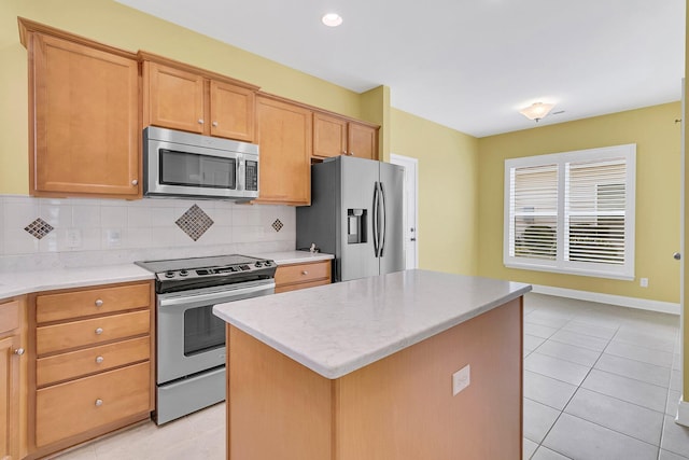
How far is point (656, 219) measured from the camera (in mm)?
4547

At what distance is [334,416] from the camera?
2.77 feet

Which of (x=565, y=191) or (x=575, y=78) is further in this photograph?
(x=565, y=191)

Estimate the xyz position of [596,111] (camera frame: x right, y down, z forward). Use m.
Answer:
(3.60, -1.69, 4.80)

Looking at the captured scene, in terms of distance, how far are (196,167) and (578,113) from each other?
5249 mm

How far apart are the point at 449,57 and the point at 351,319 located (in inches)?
123

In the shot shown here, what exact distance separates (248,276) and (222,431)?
0.98m

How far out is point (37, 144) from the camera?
1950 mm

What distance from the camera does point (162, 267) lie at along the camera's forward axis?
2.29m

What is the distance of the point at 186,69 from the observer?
2.48 metres

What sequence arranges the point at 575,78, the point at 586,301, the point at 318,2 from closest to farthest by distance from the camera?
the point at 318,2, the point at 575,78, the point at 586,301

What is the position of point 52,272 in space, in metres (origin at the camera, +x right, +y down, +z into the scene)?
(-1.85, 0.27, 2.13)

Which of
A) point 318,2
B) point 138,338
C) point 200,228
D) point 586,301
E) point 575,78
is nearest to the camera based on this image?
point 138,338

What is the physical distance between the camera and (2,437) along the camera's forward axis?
5.27 ft

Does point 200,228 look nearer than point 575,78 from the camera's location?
Yes

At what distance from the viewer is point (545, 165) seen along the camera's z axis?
550cm

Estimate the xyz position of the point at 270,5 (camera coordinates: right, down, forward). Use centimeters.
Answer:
(-55, -167, 252)

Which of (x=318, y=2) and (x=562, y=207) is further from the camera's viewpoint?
(x=562, y=207)

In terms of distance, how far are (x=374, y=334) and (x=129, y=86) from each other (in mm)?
2386

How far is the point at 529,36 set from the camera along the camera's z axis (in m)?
2.91

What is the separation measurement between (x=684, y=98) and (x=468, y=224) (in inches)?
161

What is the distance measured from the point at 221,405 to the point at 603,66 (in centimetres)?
468

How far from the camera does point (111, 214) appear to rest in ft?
8.10
